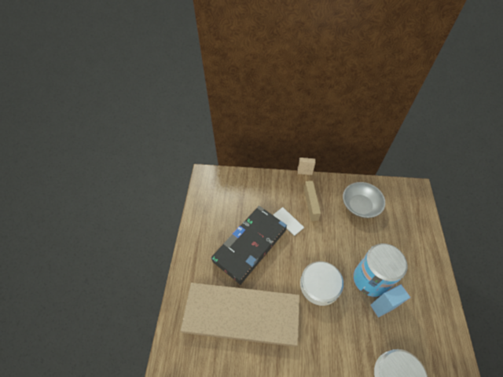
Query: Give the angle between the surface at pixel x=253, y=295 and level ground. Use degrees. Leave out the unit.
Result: 0
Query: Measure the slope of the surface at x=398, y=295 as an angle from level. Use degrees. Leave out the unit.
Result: 0
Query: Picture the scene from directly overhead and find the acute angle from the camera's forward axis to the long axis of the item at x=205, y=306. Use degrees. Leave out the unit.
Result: 83
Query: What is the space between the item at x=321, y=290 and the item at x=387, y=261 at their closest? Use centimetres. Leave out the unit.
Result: 3.1
